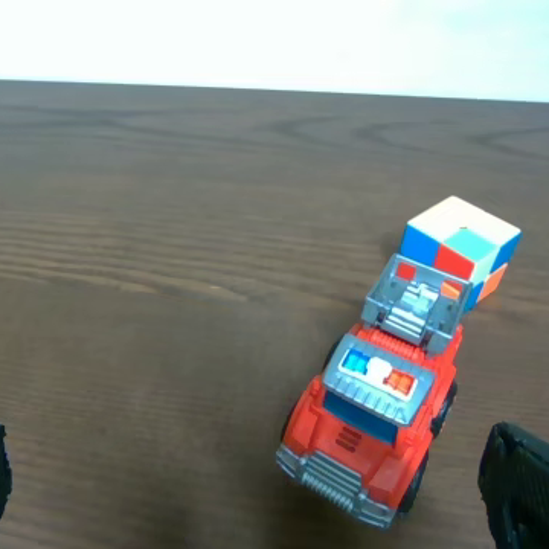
What's the distance between the gripper's fingertips and the multicoloured cube at column 458, row 238? Measure in centimeters. Digits only. -> 25
